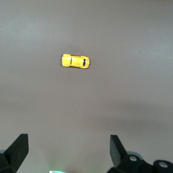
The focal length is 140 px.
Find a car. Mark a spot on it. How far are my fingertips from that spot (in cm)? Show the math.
Where the fingertips would meet: pixel (70, 137), depth ≈ 16.4 cm
Car: pixel (75, 61), depth ≈ 51.7 cm
Ahead = object depth - fingertip depth = 51.7 - 16.4 = 35.3 cm
Right of the fingertips ≈ -0.3 cm
Down from the fingertips ≈ -15.3 cm
Distance = sqrt(ahead^2 + right^2 + down^2) = sqrt(35.3^2 + (-0.3)^2 + (-15.3)^2) = 38.5 cm
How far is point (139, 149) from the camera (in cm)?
60.9
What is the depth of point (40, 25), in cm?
53.5
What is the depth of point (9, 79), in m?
0.578
